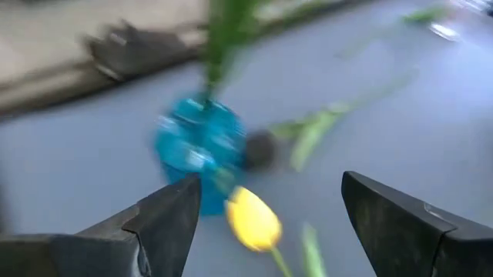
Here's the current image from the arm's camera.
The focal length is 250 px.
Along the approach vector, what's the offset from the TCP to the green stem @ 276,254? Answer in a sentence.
In the pointing direction, the distance still to close between the jaws and the green stem @ 276,254 is 65mm.
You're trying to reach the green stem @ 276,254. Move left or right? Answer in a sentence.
Compared with the jaws, the green stem @ 276,254 is off to the right.
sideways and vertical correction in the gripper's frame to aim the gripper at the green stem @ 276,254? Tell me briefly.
Move 12mm to the right and 103mm down.
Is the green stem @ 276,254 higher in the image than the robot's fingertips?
No.
